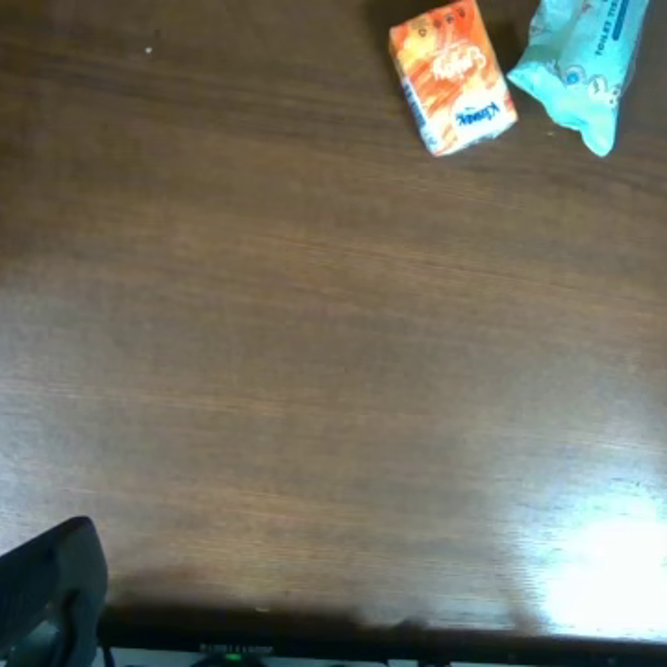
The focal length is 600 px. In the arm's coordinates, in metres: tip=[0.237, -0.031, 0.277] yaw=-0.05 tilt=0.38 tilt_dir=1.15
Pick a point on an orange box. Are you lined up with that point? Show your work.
Orange box: at (438, 45)
Going straight down, the gripper lands at: (336, 342)
Error right in the picture ≈ 0.055 m
Error up in the picture ≈ 0.173 m
Picture right, in the arm's axes = (cos(yaw), sin(yaw)) = (cos(-0.05), sin(-0.05)) = (0.999, -0.050)
Picture up, in the arm's axes = (-sin(yaw), cos(yaw)) = (0.050, 0.999)
Move = error right × picture right + error up × picture up = 0.055 × (0.999, -0.050) + 0.173 × (0.050, 0.999) = (0.064, 0.170) m
Target = tip + move = (0.237, -0.031) + (0.064, 0.170) = (0.301, 0.139) m
Length of the move = √(0.064² + 0.170²) = 0.182 m
Lined up (within 0.02 m)? 0.182 ≥ 0.02, so no
